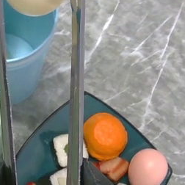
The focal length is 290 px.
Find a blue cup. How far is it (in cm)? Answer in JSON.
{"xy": [26, 67], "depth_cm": 28.0}
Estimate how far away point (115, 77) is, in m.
0.432
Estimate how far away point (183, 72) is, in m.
0.451
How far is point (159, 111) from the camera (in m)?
0.434
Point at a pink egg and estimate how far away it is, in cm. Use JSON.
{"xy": [147, 169], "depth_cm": 36.6}
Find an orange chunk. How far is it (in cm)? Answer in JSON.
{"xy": [105, 136], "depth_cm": 37.0}
